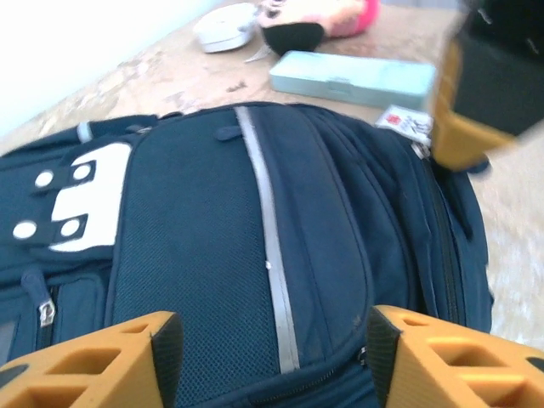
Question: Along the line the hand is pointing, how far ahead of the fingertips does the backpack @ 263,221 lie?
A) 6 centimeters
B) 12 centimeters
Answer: B) 12 centimeters

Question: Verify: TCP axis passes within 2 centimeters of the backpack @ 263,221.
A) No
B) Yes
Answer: A) No

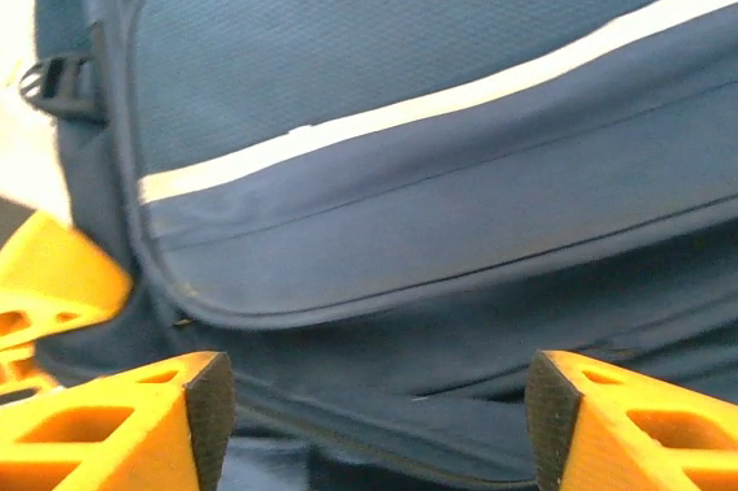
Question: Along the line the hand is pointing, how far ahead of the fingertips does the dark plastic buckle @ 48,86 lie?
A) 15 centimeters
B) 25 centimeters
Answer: A) 15 centimeters

